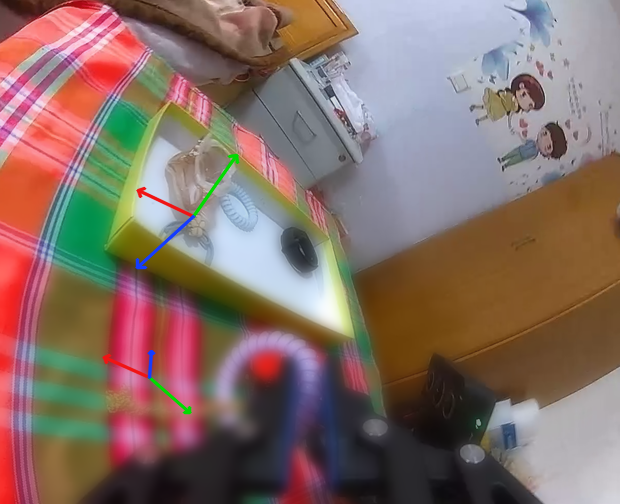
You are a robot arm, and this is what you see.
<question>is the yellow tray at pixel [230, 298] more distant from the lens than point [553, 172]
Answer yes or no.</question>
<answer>no</answer>
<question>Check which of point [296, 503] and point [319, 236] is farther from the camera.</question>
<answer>point [319, 236]</answer>
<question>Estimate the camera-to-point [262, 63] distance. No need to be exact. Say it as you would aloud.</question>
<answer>seven hundred twenty-five millimetres</answer>
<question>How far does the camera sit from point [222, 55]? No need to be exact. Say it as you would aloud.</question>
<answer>five hundred seventy-three millimetres</answer>
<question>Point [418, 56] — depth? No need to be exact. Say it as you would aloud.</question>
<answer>one thousand one hundred eighty-two millimetres</answer>
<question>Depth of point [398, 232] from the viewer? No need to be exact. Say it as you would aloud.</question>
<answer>one thousand six hundred nine millimetres</answer>
